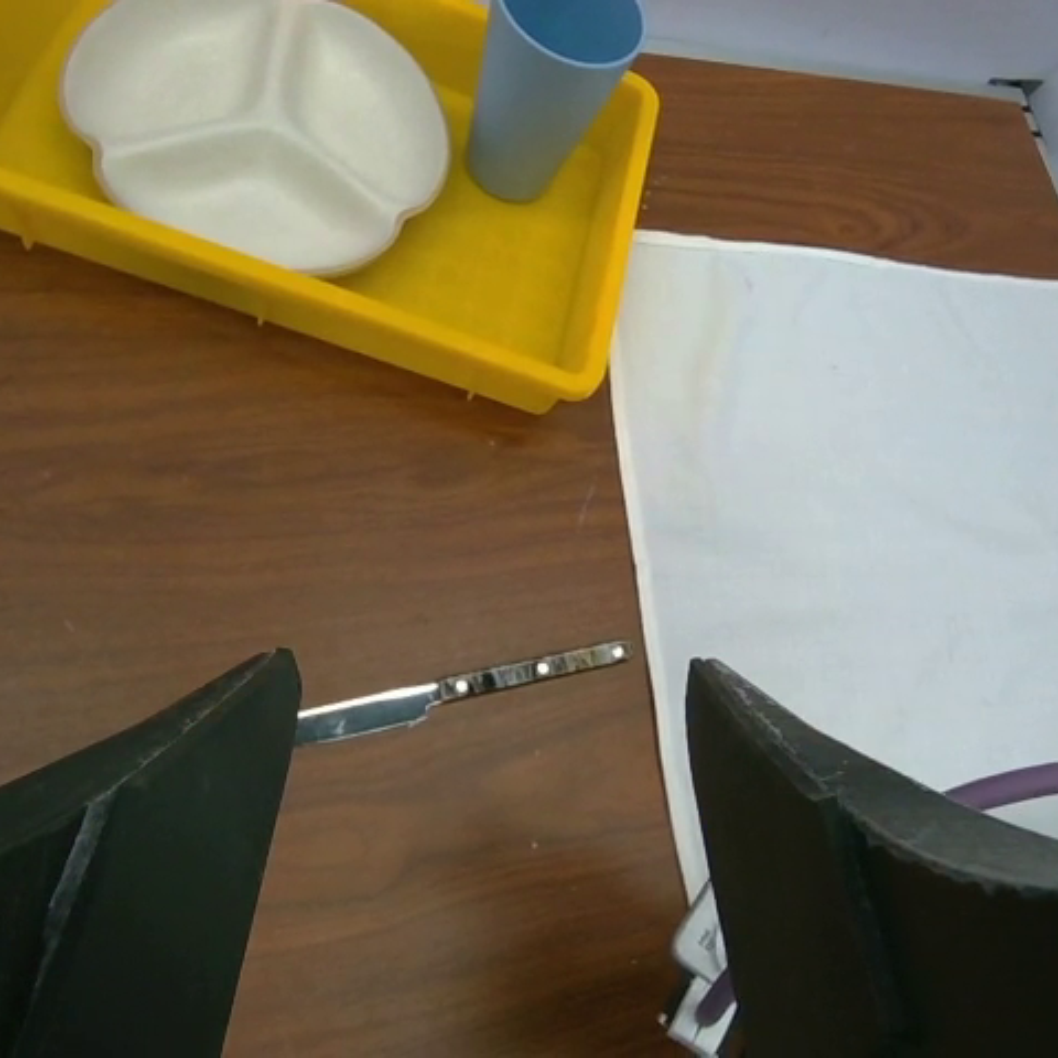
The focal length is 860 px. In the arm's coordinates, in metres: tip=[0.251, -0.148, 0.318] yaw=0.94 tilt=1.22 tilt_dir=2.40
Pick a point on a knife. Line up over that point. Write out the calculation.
Knife: pixel (459, 686)
Going straight down, the gripper lands at: (335, 798)
Offset right in the picture ≈ 0.060 m
Offset up in the picture ≈ 0.059 m
Picture right, in the arm's axes = (cos(yaw), sin(yaw)) = (cos(0.94), sin(0.94)) = (0.590, 0.808)
Picture up, in the arm's axes = (-sin(yaw), cos(yaw)) = (-0.808, 0.590)
Move = offset right × picture right + offset up × picture up = 0.060 × (0.590, 0.808) + 0.059 × (-0.808, 0.590) = (-0.012, 0.083) m
Goal = tip + move = (0.251, -0.148) + (-0.012, 0.083) = (0.239, -0.065) m
Length of the move = √((-0.012)² + 0.083²) = 0.084 m
Lined up to begin with (within 0.02 m)? 0.084 ≥ 0.02, so no
